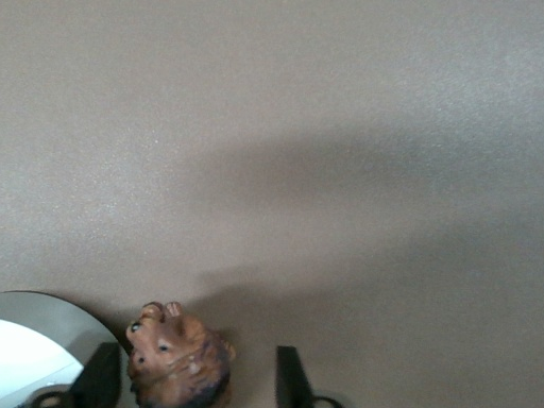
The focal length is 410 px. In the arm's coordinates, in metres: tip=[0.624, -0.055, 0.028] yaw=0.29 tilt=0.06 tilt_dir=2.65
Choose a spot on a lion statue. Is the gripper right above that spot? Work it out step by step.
Lion statue: at (179, 363)
Where the gripper would land: (197, 381)
Offset right in the picture ≈ -0.001 m
Offset up in the picture ≈ 0.020 m
Picture right, in the arm's axes = (cos(yaw), sin(yaw)) = (cos(0.29), sin(0.29)) = (0.958, 0.286)
Picture up, in the arm's axes = (-sin(yaw), cos(yaw)) = (-0.286, 0.958)
Move = offset right × picture right + offset up × picture up = -0.001 × (0.958, 0.286) + 0.020 × (-0.286, 0.958) = (-0.007, 0.019) m
Target = tip + move = (0.624, -0.055) + (-0.007, 0.019) = (0.617, -0.036) m
Distance to move = √((-0.007)² + 0.019²) = 0.02025 m
Lined up (within 0.02 m)? 0.02025 ≥ 0.02, so no
